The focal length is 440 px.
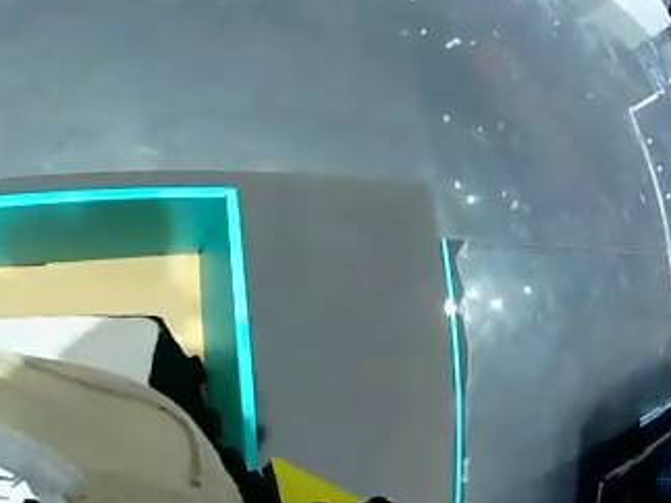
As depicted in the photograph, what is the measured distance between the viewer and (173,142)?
42.5 centimetres

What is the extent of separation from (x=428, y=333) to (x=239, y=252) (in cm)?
29.3

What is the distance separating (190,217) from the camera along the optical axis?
30.3 cm

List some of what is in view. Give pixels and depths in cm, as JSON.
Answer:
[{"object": "open shoebox", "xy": [233, 302], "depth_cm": 26.8}]

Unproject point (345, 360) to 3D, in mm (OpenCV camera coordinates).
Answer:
(13, 110, 443)

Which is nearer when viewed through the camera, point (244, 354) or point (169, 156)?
point (244, 354)

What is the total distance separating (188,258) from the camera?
38.7 cm

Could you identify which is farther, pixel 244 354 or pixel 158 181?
pixel 158 181

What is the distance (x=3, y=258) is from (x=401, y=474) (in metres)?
0.459

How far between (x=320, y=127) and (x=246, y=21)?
17.6cm

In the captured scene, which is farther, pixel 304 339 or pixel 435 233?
pixel 435 233

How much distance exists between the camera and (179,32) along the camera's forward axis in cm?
46.4

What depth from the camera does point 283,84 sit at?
0.502 m

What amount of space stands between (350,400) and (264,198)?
22.5cm

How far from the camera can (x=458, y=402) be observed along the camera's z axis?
50.5 centimetres

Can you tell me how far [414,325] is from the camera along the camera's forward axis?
1.604ft

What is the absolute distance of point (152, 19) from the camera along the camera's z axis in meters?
0.454

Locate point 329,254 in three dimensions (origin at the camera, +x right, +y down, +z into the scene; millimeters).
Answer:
(-6, 3, 463)
